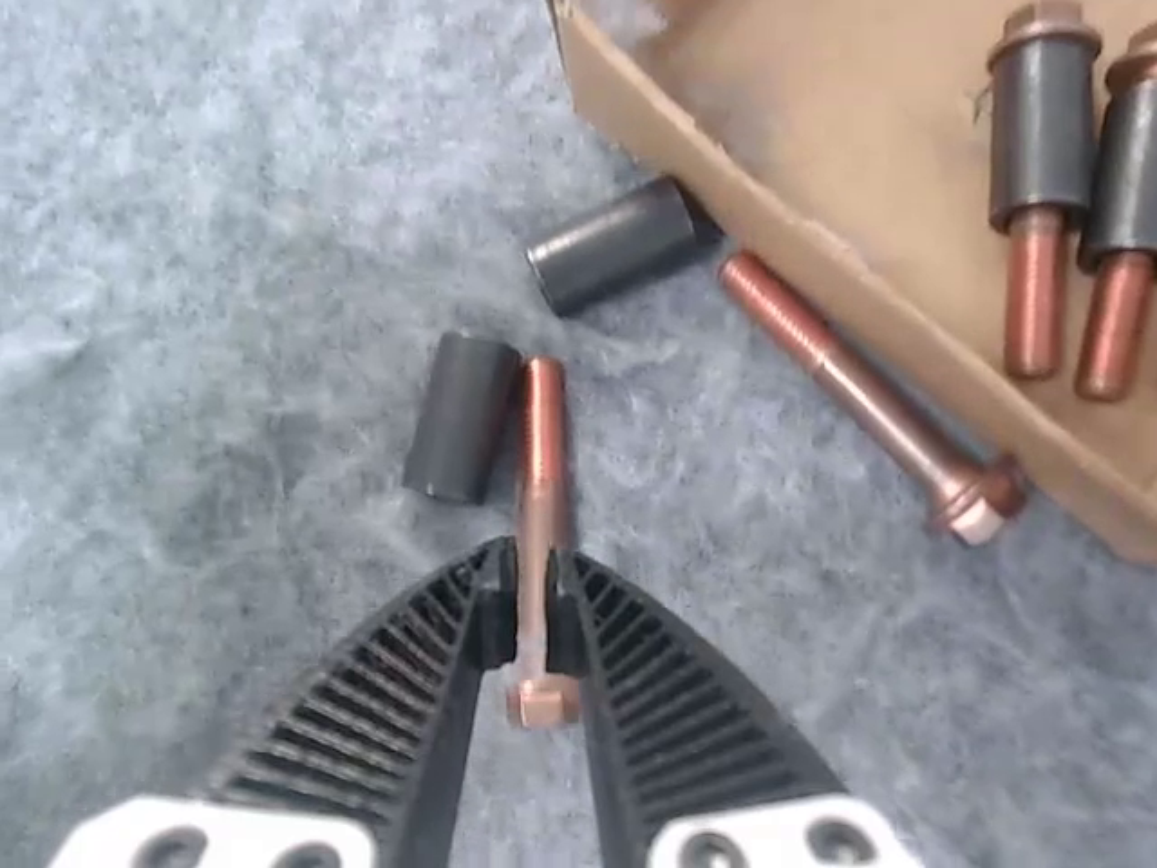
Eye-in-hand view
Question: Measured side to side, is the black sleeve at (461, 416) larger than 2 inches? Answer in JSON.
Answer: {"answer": false}

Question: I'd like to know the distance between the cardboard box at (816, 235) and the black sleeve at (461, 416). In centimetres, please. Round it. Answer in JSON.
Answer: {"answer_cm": 8}

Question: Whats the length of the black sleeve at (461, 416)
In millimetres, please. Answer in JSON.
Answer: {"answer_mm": 37}

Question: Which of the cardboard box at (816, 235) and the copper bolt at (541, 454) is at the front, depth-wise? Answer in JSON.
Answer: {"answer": "cardboard box"}

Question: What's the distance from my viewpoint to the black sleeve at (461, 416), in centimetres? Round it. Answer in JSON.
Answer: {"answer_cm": 18}

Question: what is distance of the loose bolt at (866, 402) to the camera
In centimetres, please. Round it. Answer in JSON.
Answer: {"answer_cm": 17}

